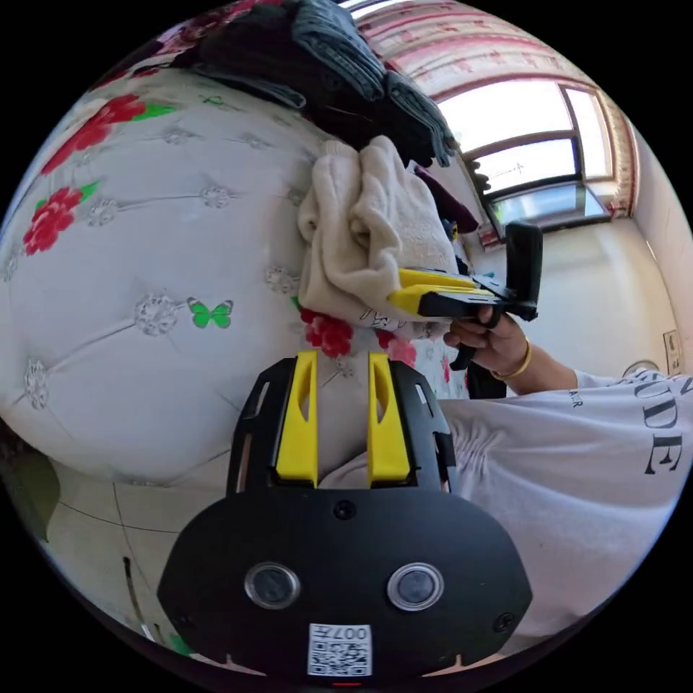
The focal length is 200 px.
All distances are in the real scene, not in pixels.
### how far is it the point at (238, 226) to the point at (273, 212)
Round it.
6 cm

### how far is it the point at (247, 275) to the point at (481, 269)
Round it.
255 cm

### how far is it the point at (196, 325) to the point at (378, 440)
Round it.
16 cm

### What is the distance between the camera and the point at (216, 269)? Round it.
15 cm

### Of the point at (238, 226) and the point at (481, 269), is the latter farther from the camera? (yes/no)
yes

